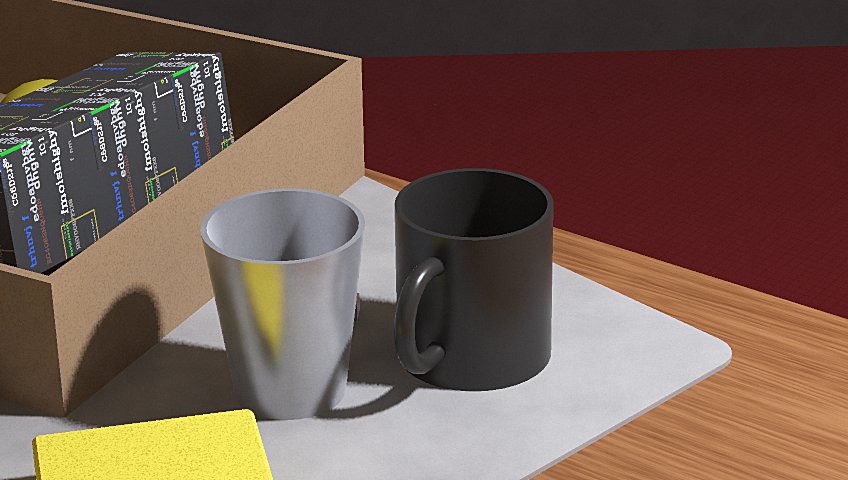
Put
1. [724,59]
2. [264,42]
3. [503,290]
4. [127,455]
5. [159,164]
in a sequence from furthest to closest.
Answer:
[724,59] > [264,42] > [159,164] > [503,290] > [127,455]

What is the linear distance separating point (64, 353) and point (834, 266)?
2.055 metres

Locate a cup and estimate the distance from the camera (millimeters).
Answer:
(286,301), 1067 millimeters

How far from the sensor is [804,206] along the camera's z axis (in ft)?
10.436

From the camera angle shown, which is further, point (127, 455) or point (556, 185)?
point (556, 185)

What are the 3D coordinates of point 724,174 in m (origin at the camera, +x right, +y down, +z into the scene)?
(0.433, -0.094, 3.273)

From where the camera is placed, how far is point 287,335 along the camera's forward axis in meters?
1.079

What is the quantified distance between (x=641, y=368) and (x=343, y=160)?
257 millimetres

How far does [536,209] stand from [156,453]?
0.238 meters

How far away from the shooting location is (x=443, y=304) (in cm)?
111.0

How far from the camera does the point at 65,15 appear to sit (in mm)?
1397

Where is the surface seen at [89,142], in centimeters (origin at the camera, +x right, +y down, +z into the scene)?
(-17.4, -5.1, 118.4)

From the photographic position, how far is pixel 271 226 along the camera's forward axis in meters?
1.127

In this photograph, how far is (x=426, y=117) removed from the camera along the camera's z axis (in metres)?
3.460

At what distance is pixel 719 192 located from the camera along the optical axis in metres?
3.223

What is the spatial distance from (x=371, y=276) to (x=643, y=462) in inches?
8.82

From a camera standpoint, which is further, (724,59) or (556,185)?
(724,59)

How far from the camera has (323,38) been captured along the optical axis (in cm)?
365.0
